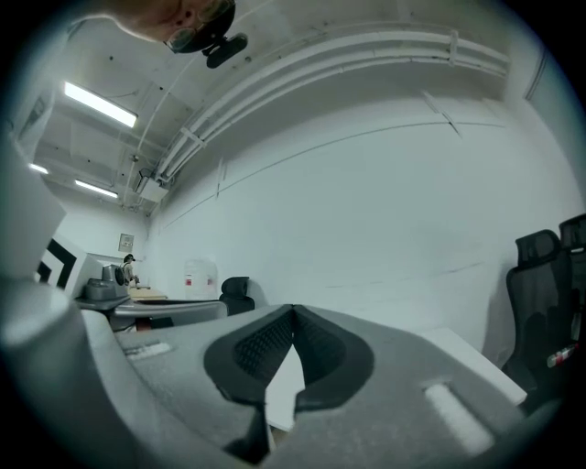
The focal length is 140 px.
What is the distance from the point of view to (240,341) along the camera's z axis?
0.053 metres

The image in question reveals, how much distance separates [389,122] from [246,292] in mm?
1986

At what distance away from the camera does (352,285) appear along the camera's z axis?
781 millimetres

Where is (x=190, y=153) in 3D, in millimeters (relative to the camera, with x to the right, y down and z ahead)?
(-1609, -1262, 1696)

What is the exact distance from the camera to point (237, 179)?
5.091ft

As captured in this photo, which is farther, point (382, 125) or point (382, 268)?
point (382, 125)

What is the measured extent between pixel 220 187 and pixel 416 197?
2.078 m

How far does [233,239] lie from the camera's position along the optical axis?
52.04 inches

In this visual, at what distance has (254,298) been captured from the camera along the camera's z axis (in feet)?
3.470

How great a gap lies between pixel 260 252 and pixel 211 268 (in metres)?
0.673

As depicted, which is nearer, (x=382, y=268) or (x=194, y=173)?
(x=382, y=268)

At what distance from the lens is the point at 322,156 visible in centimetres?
110.6

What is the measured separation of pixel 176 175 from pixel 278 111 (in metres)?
2.935

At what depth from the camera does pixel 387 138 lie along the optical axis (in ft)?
2.890

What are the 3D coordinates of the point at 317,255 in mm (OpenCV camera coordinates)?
(161, 145, 925)

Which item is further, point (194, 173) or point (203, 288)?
point (194, 173)

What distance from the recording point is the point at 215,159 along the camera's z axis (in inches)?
80.80

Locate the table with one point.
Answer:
(287,385)
